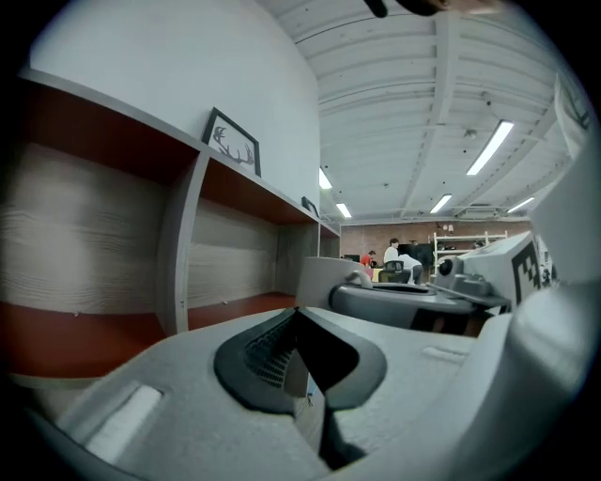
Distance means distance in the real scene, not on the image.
I'm wondering how far the point at (257,231) is from the point at (334,302).
Around 30.1 centimetres.
The point at (184,239) or the point at (392,156): which one is farther away from the camera?
The point at (392,156).
Can you tell how far the point at (257,231) is from the camera?
Around 36.2 centimetres.
between the point at (373,145) and the point at (181,204) which is further from camera
The point at (373,145).
